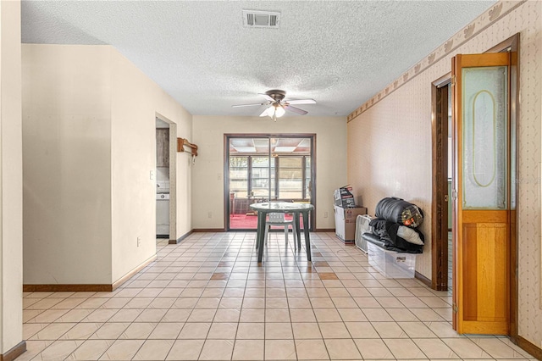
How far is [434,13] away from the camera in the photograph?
88.7 inches

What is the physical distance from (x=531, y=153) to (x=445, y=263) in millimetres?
1534

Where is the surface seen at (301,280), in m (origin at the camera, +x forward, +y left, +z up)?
(3.11, -0.34, -1.15)

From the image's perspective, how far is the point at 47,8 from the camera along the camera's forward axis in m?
2.18

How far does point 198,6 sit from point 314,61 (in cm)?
149

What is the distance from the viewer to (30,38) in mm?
2641

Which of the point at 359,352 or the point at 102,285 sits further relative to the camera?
the point at 102,285

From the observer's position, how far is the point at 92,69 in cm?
281

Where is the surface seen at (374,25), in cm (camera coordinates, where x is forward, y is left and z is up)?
(242, -92, 138)

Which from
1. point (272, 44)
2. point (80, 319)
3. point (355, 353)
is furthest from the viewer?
point (272, 44)

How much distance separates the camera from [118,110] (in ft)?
9.71

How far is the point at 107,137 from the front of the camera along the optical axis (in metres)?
2.81

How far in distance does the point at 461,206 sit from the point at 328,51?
6.50 ft

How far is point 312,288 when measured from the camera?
2889mm

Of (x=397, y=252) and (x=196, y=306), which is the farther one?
(x=397, y=252)

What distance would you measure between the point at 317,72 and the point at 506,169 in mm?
2279

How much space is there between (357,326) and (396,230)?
1.36 m

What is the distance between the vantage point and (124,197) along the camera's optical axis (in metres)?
3.08

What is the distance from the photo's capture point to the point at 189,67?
3328 millimetres

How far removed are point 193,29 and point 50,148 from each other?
1.89 meters

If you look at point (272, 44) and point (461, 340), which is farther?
point (272, 44)

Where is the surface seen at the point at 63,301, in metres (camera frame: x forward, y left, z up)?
(2.62, 1.99, -1.16)

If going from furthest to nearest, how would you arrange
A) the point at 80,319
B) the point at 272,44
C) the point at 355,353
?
the point at 272,44 → the point at 80,319 → the point at 355,353
